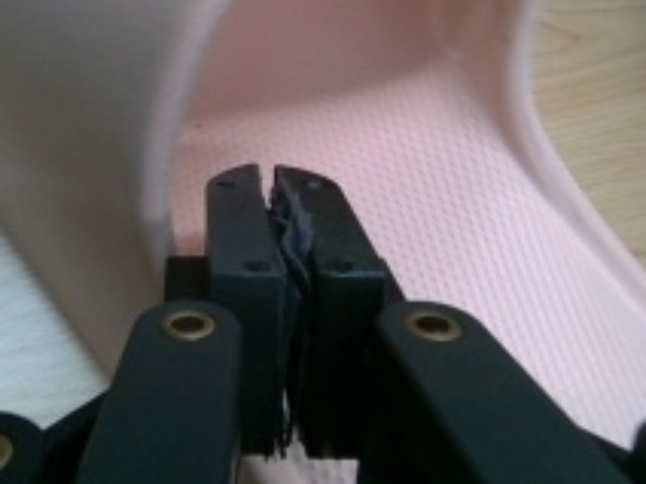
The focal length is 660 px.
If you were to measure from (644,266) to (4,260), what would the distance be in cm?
15.1

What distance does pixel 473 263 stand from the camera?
15.8 cm

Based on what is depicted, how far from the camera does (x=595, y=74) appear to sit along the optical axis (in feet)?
0.644

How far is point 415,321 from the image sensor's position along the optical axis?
78 mm

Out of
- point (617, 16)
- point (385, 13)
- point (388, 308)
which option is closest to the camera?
point (388, 308)

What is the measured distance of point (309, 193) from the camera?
0.099 meters

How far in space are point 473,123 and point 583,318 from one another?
5.1 cm

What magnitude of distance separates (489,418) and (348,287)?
0.023m

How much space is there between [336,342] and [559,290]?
0.095m

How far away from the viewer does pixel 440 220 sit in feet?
0.514

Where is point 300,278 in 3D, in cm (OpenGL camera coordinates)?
(-0.3, -0.5, -8.5)

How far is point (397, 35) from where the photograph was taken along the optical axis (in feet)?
0.543

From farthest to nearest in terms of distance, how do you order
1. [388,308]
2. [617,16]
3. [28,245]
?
[617,16] > [28,245] > [388,308]

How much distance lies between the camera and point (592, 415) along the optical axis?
0.146 meters

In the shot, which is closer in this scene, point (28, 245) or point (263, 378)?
point (263, 378)

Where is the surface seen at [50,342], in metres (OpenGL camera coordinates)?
(-0.052, -0.019, -0.121)

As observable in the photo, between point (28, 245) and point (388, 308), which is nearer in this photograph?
point (388, 308)

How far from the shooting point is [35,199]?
115 mm

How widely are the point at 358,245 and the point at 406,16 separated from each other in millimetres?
97

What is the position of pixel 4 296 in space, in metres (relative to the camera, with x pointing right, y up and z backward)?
(-0.061, -0.011, -0.120)

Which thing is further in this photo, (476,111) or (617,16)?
(617,16)

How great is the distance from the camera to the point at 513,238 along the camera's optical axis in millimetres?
164
